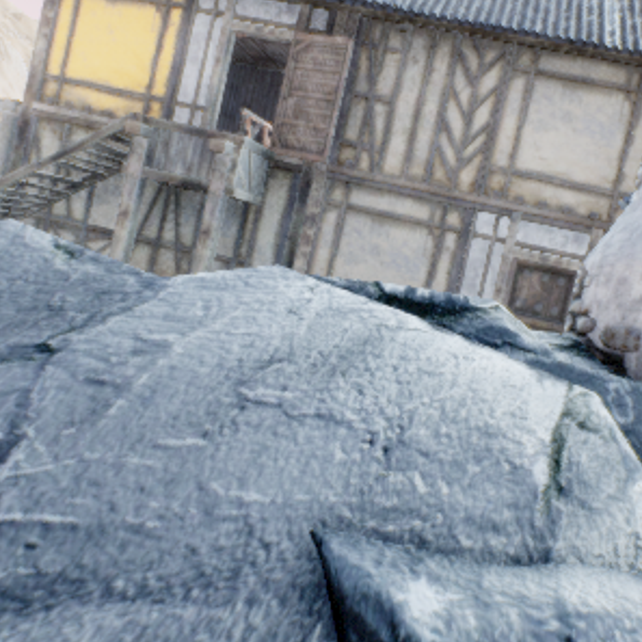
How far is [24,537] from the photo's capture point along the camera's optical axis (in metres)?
2.23

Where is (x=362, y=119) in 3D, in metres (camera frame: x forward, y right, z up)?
(12.07, 0.76, 3.63)

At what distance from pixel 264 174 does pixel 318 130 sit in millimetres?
1223

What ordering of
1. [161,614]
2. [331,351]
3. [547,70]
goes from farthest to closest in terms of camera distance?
1. [547,70]
2. [331,351]
3. [161,614]

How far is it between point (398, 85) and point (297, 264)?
3.67 m

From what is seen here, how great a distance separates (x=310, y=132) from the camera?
471 inches

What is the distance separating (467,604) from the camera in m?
2.14

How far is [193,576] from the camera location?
2.23 metres

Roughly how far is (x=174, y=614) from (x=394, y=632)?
64cm

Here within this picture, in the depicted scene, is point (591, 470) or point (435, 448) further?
point (591, 470)

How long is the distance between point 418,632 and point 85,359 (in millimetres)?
1514

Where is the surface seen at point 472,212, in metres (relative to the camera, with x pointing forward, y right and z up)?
(11.77, 2.66, 1.92)

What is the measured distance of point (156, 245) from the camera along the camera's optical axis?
42.6ft

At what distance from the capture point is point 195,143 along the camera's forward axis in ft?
35.6

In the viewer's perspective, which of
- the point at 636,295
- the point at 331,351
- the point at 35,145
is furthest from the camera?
the point at 35,145

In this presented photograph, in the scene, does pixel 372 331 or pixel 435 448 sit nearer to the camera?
pixel 435 448

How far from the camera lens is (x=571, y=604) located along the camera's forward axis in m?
2.29

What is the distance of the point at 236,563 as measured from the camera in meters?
2.28

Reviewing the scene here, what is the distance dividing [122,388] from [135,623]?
2.73 feet

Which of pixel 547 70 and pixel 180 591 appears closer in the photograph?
pixel 180 591

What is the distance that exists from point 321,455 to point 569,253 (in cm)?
999

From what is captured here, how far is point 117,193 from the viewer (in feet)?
43.0

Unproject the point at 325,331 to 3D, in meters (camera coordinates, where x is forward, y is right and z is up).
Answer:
(3.03, 0.03, -0.03)
